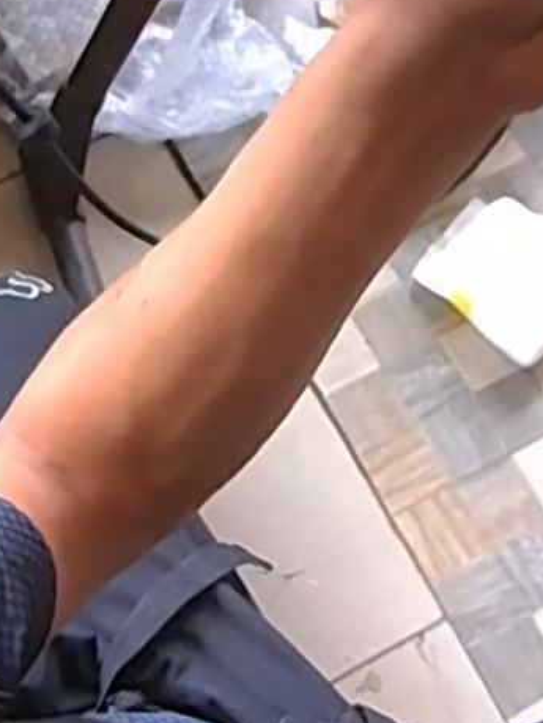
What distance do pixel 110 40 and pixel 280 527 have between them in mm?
472

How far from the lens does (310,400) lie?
984 mm

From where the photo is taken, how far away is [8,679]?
32.1 cm

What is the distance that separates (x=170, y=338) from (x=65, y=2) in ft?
2.531

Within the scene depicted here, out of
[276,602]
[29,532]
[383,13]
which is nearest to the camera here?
[383,13]

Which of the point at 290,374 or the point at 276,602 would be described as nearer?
the point at 290,374

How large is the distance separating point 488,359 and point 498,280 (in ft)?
0.255

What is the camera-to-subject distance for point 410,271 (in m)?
1.037

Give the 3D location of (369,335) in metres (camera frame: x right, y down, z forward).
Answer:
(0.098, -0.026, 1.020)

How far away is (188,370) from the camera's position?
1.166 ft

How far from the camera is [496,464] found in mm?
981

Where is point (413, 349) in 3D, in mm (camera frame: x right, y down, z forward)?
(141, -12, 1011)

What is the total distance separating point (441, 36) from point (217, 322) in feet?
0.405

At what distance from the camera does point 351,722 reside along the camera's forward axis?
0.579 m

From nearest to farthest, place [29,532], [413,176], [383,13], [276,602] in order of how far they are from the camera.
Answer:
[383,13] < [413,176] < [29,532] < [276,602]

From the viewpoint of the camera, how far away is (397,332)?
1.017 metres

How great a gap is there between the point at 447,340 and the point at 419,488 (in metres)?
0.153

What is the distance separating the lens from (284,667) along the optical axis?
59.4 cm

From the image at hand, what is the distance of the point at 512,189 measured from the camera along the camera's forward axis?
1083 mm

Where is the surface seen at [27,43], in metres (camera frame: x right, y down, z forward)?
(-0.245, -0.321, 0.998)

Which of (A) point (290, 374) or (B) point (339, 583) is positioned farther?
(B) point (339, 583)

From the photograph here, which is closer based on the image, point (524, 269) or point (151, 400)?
point (151, 400)

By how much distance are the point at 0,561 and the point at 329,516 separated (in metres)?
0.646
